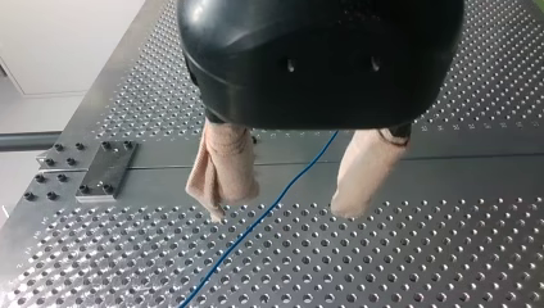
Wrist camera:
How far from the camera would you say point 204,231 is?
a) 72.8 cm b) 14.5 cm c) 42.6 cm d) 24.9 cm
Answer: c) 42.6 cm
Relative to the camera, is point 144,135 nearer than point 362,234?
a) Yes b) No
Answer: b) No
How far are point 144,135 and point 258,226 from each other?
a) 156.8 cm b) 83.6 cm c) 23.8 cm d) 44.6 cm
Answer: c) 23.8 cm
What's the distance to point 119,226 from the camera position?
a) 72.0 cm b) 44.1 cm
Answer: b) 44.1 cm
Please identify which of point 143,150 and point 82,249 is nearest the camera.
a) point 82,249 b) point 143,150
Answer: a) point 82,249
